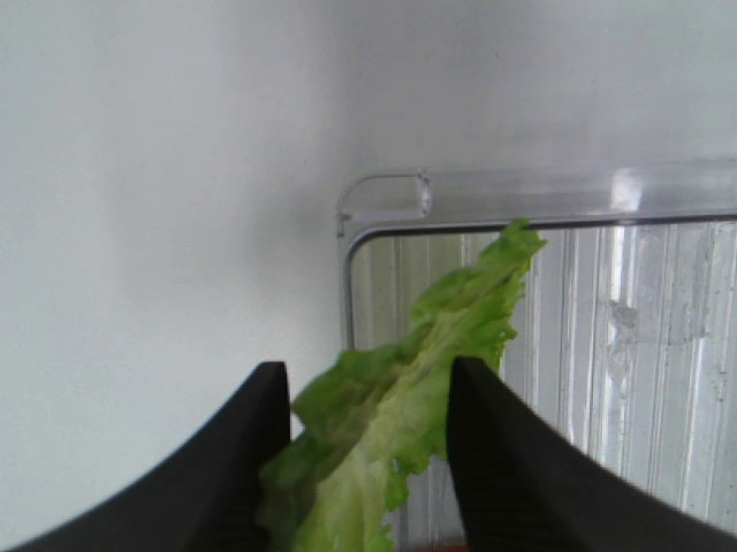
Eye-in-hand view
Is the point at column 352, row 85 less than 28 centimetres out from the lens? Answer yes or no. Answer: Yes
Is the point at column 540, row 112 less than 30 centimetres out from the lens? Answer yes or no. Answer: Yes
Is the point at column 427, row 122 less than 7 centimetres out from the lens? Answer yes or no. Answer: No
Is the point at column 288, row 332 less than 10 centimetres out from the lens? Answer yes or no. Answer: No
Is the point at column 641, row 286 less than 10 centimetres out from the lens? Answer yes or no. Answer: No
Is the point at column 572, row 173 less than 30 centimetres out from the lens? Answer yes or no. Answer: Yes
